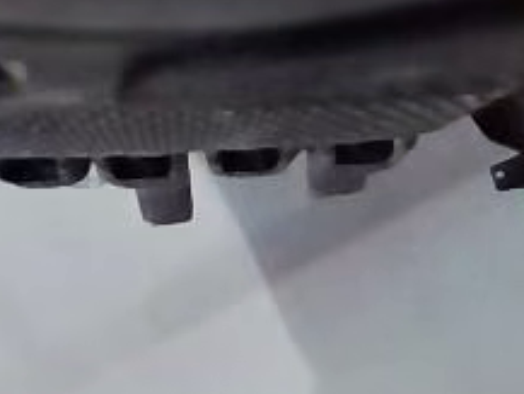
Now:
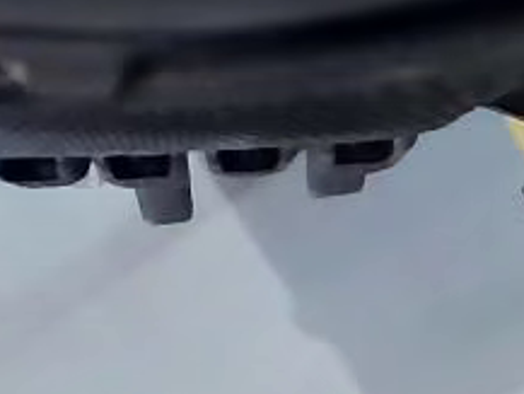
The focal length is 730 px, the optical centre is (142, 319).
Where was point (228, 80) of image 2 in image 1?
on the gripper
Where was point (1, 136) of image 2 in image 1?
on the gripper
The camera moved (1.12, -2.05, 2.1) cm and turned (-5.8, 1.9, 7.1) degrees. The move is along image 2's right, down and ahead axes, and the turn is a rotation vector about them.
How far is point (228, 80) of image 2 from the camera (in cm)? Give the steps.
Same point in image 1: it moves with the camera, so can't triangulate
Estimated depth ≈ 6.0 cm
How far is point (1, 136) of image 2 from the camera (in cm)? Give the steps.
Same point in image 1: it moves with the camera, so can't triangulate
Estimated depth ≈ 7.0 cm
